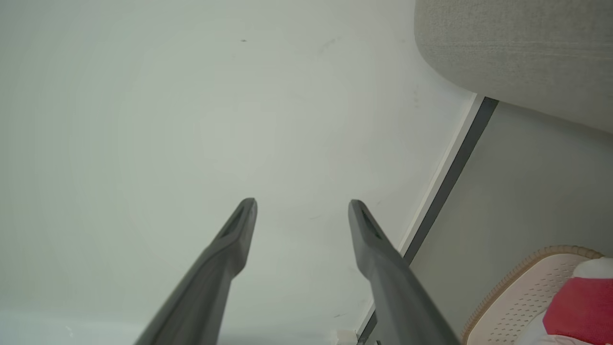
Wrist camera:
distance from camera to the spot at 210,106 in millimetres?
The camera is 506 mm from the spot at 210,106.
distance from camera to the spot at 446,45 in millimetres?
The camera is 276 mm from the spot at 446,45.
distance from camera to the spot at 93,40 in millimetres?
The camera is 426 mm from the spot at 93,40.
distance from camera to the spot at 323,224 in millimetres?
The camera is 693 mm from the spot at 323,224.
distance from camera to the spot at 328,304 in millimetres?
The camera is 895 mm from the spot at 328,304.
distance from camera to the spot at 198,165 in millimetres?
The camera is 574 mm from the spot at 198,165.
